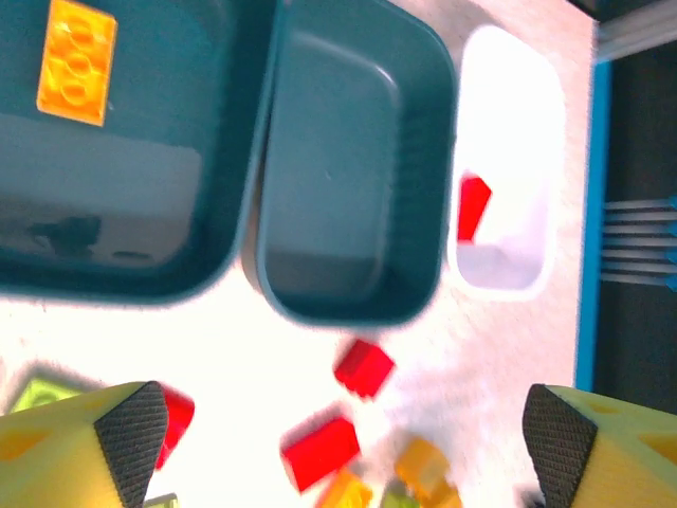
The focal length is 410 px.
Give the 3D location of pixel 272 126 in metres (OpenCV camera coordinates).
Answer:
(-0.041, -0.079, 0.257)

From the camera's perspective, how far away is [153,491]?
28.8 cm

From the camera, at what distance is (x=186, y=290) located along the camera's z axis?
0.236m

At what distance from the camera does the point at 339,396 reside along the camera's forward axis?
37.2 centimetres

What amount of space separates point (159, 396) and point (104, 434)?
21mm

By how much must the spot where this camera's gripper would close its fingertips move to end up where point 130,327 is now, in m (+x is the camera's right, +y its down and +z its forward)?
(-0.142, 0.016, 0.184)

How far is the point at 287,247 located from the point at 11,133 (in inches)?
7.47

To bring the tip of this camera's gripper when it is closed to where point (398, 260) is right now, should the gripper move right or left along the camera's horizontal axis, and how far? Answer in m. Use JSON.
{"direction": "right", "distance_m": 0.054}

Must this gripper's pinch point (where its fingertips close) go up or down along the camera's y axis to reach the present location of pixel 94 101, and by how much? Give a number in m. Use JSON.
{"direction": "up", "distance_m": 0.124}

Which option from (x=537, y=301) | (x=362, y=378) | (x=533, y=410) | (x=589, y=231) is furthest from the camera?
(x=589, y=231)

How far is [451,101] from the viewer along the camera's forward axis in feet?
1.149

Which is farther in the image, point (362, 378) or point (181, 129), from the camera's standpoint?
point (362, 378)

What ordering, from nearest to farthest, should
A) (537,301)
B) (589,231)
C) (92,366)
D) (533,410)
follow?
(533,410) → (92,366) → (537,301) → (589,231)

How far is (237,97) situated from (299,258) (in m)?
0.132

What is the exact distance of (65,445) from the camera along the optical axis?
6.2 centimetres

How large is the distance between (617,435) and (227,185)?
0.815 feet

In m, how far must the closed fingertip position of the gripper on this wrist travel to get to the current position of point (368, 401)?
0.317

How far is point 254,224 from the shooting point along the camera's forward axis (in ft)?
0.874

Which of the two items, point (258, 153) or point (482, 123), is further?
point (482, 123)

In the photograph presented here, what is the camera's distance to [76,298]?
0.205 metres

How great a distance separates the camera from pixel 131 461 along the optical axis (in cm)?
8.0

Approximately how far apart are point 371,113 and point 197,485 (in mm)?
338

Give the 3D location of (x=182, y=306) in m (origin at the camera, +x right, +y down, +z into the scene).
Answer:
(-0.112, 0.038, 0.295)

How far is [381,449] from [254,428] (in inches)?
5.56

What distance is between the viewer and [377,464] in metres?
0.398

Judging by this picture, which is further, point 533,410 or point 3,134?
point 3,134

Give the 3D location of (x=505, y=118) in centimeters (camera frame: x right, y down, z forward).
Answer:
(19.3, -15.7, 47.5)
